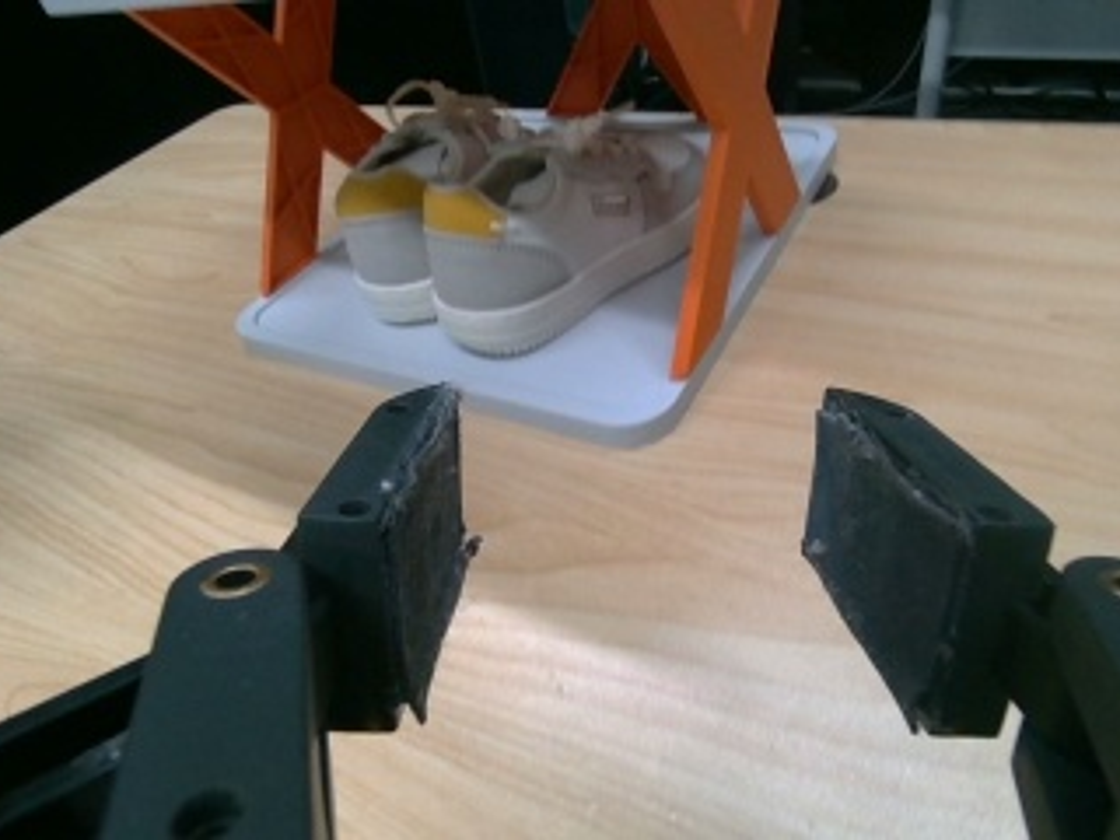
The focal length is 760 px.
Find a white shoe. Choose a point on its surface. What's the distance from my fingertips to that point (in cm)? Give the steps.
Where the fingertips would meet: at (636, 463), depth ≈ 11.2 cm
White shoe: at (568, 218), depth ≈ 30.2 cm
Ahead = object depth - fingertip depth = 30.2 - 11.2 = 19.0 cm
Right of the fingertips ≈ -1.2 cm
Down from the fingertips ≈ -8.6 cm
Straight-line distance = √(ahead² + right² + down²) = √(19.0² + (-1.2)² + (-8.6)²) = 20.9 cm
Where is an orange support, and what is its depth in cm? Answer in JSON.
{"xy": [271, 68], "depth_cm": 36.8}
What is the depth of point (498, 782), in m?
0.204
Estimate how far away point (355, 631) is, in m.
0.073
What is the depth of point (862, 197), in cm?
38.3
